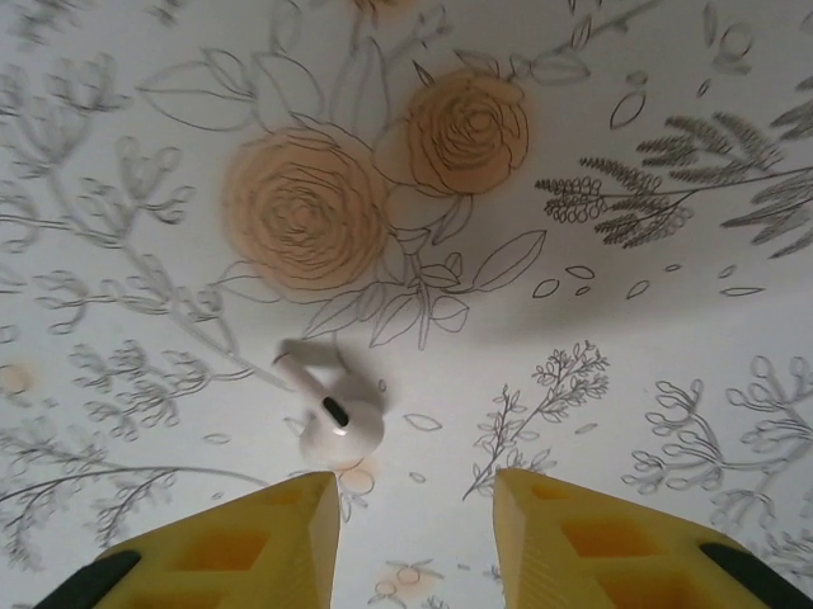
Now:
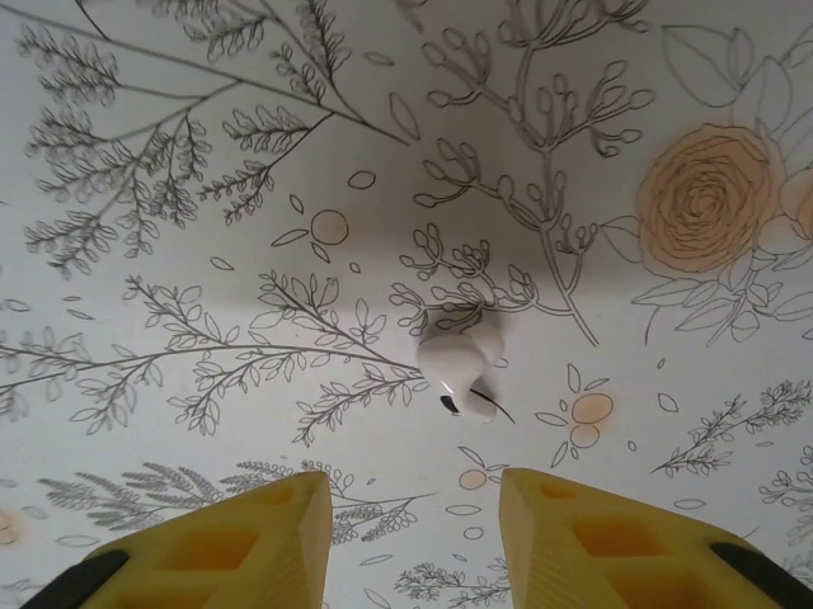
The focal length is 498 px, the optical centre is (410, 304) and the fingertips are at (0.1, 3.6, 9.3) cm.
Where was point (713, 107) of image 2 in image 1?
[239, 128]
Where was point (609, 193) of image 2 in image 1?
[202, 252]
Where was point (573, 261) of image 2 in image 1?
[217, 325]
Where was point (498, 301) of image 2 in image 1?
[177, 386]
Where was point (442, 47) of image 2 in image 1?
out of view
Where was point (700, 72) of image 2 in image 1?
[203, 106]
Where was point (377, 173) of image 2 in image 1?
[13, 323]
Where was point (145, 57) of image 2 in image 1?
out of view
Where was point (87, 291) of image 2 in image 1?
out of view
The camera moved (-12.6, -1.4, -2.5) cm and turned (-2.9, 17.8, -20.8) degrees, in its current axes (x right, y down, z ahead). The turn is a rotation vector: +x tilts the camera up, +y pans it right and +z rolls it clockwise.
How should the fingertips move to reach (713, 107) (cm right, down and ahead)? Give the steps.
In image 1: (239, 128)
Lens distortion: small
Corrected for the turn = (239, 128) rotated by (2.9, -17.8, 20.8) degrees = (135, -20)
Shift in x = 135 - 713 = -578 px
Pixels from centre = 135 - 410 = -275 px
Depth = (focal length * move right - pixels from centre * move ahead) / shift = (498 * (-12.6) - (-275) * (-2.5)) / (-578) = (-6274.8 - 687.5) / (-578) = -6962.3 / (-578) = 12.0 cm
Right of the camera = (x - centre x) * depth / focal length = (713 - 410) * 12.0 / 498 = 7.3 cm
Down from the camera = (y - centre y) * depth / focal length = (107 - 304) * 12.0 / 498 = -4.7 cm
From the fingertips = (right, down, depth) - fingertips = (7.3, -4.7, 12.0) - (0.1, 3.6, 9.3) = (7.2, -8.3, 2.7) cm
Between the fingers? no
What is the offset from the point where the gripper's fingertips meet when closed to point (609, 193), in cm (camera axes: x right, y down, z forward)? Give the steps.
In image 1: (202, 252)
Lens distortion: small
Corrected for the turn = (202, 252) rotated by (2.9, -17.8, 20.8) degrees = (33, 96)
Shift in x = 33 - 609 = -576 px
Pixels from centre = 33 - 410 = -377 px
Depth = (focal length * move right - pixels from centre * move ahead) / shift = (498 * (-12.6) - (-377) * (-2.5)) / (-576) = (-6274.8 - 942.5) / (-576) = -7217.3 / (-576) = 12.5 cm
Right of the camera = (x - centre x) * depth / focal length = (609 - 410) * 12.5 / 498 = 5.0 cm
Down from the camera = (y - centre y) * depth / focal length = (193 - 304) * 12.5 / 498 = -2.8 cm
From the fingertips = (right, down, depth) - fingertips = (5.0, -2.8, 12.5) - (0.1, 3.6, 9.3) = (4.9, -6.4, 3.2) cm
Between the fingers? no
